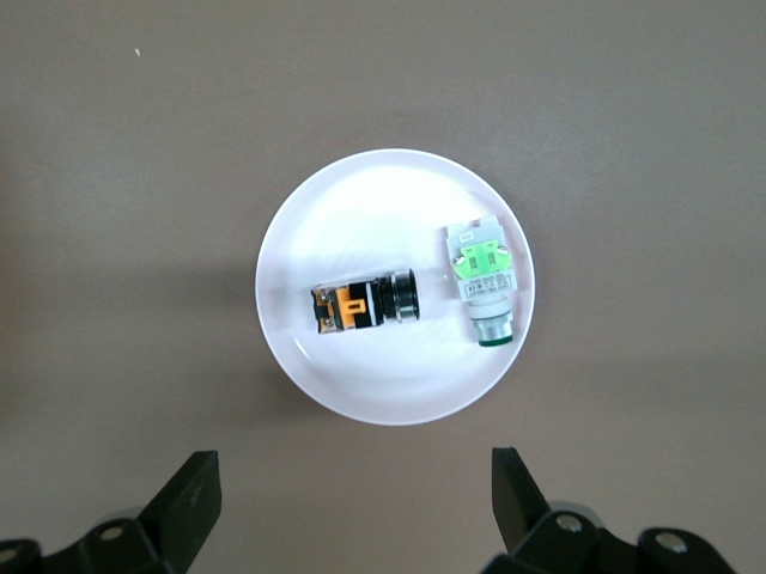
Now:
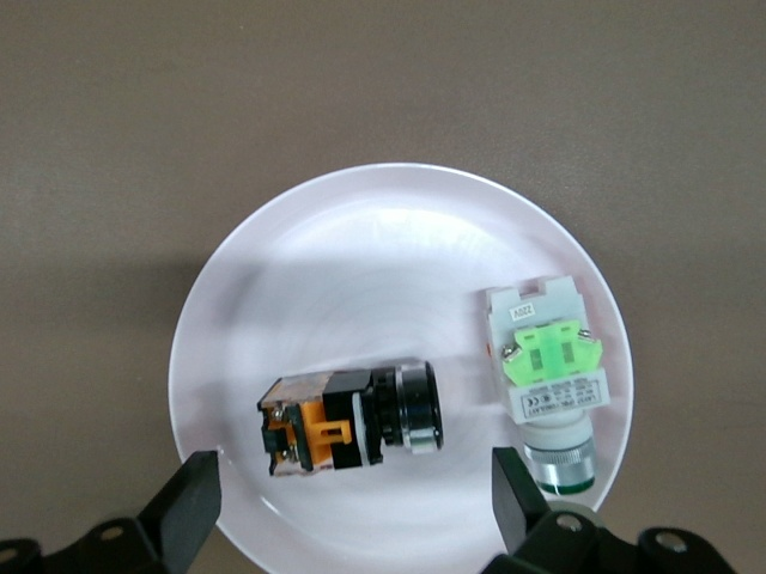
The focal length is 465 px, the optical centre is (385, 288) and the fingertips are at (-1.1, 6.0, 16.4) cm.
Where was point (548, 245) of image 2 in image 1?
[483, 198]
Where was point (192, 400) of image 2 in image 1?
[268, 297]
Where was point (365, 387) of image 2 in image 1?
[373, 280]
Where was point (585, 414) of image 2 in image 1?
[504, 297]
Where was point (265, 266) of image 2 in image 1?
[311, 214]
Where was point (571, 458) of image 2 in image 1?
[496, 322]
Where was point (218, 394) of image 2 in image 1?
[283, 294]
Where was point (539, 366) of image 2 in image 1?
[474, 267]
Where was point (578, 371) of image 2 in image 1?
[498, 270]
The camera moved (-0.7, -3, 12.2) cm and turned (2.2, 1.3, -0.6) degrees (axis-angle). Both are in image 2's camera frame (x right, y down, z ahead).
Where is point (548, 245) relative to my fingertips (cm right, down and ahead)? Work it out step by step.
In image 1: (483, 198)
Lens distortion: small
With the camera's turn undone = (483, 198) rotated by (-2.2, -1.3, 0.6) degrees = (472, 218)
Shift in x = 472 - 548 = -76 px
Pixels from centre = 472 - 385 = 87 px
Depth = (focal length * move right - pixels from centre * move ahead) / shift = (465 * (-0.7) - 87 * 12.2) / (-76) = (-325.5 - 1061.4) / (-76) = -1386.9 / (-76) = 18.2 cm
Right of the camera = (x - centre x) * depth / focal length = (548 - 385) * 18.2 / 465 = 6.4 cm
Down from the camera = (y - centre y) * depth / focal length = (245 - 288) * 18.2 / 465 = -1.7 cm
From the fingertips = (right, down, depth) - fingertips = (6.4, -1.7, 18.2) - (-1.1, 6.0, 16.4) = (7.5, -7.7, 1.8) cm
Would the fingertips close on that exact spot? no
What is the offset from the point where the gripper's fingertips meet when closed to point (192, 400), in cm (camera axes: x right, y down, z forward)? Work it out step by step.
In image 1: (268, 297)
Lens distortion: small
With the camera's turn undone = (268, 297) rotated by (-2.2, -1.3, 0.6) degrees = (256, 314)
Shift in y = 314 - 400 = -86 px
Pixels from centre = 314 - 288 = 26 px
Depth = (focal length * move down - pixels from centre * move ahead) / shift = (465 * (-3) - 26 * 12.2) / (-86) = (-1395 - 317.2) / (-86) = -1712.2 / (-86) = 19.9 cm
Right of the camera = (x - centre x) * depth / focal length = (192 - 385) * 19.9 / 465 = -8.3 cm
Down from the camera = (y - centre y) * depth / focal length = (400 - 288) * 19.9 / 465 = 4.8 cm
From the fingertips = (right, down, depth) - fingertips = (-8.3, 4.8, 19.9) - (-1.1, 6.0, 16.4) = (-7.2, -1.2, 3.5) cm
Would the fingertips close on that exact spot? no
